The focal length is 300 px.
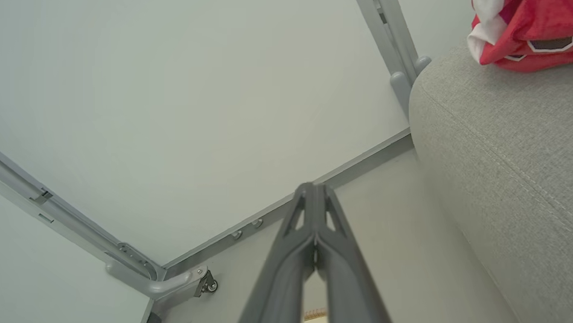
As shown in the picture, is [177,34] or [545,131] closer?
[545,131]

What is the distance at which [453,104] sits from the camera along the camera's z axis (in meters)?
0.332

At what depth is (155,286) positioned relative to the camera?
862mm

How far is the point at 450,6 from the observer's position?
2.008ft

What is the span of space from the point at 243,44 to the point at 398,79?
362 mm

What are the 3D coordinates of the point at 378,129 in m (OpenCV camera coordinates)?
(0.242, -0.085, 0.761)

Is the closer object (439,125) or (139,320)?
(439,125)

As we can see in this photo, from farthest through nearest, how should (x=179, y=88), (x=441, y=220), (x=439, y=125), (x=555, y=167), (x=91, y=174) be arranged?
(x=91, y=174)
(x=179, y=88)
(x=441, y=220)
(x=439, y=125)
(x=555, y=167)

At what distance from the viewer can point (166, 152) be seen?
2.547ft

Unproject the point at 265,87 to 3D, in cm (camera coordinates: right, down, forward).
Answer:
(-4.6, -17.3, 69.9)

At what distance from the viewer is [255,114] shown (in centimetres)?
73.1

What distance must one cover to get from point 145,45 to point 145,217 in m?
0.485

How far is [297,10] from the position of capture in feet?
2.032

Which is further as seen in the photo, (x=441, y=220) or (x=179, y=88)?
(x=179, y=88)

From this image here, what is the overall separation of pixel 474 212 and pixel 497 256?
48 mm

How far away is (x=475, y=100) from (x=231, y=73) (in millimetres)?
517

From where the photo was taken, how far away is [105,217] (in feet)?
2.859

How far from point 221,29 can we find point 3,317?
2.372ft

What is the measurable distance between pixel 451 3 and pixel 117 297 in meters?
1.079

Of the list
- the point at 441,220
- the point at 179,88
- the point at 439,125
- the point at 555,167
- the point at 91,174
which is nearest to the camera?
the point at 555,167

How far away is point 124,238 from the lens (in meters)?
0.916

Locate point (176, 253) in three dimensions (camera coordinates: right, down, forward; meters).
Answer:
(-0.350, 0.293, 0.959)

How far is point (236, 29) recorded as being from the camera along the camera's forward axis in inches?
25.01
